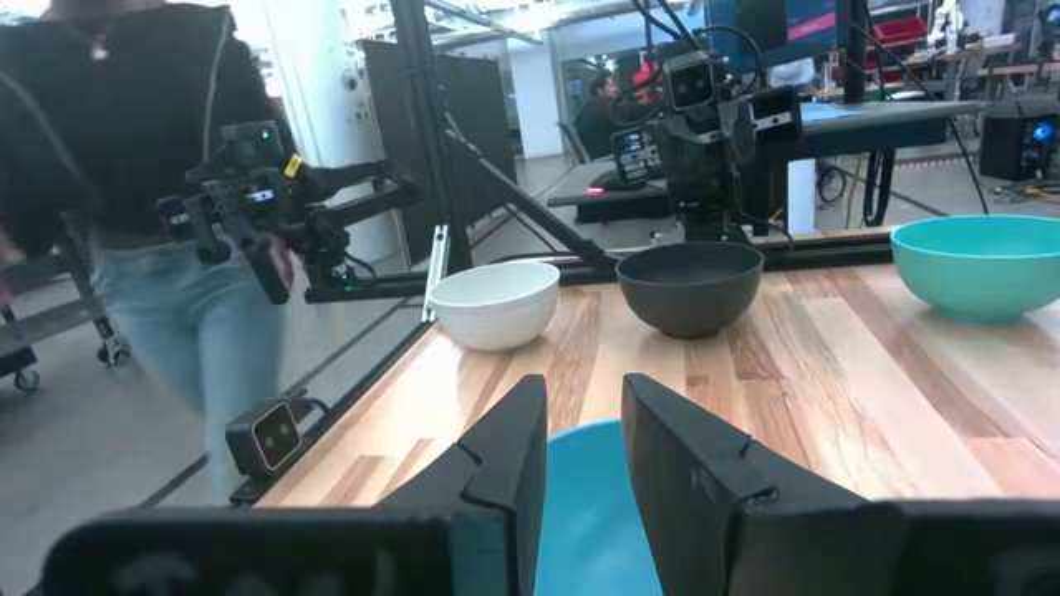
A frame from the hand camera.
Q1. Which way should the teal bowl located at (x=978, y=262) slide to get closer to the centre of the photo, left or right?
A) left
B) right
A1. A

Q2. To tow the black top bowl located at (x=693, y=295) closer to the centre of the photo, which side of it should the rope be tied to, right or left?
A) left
B) right
A2. A

Q3. After mirroring the image top-to-bottom, is the teal bowl located at (x=978, y=262) on the left or right side?
A) left
B) right
A3. B

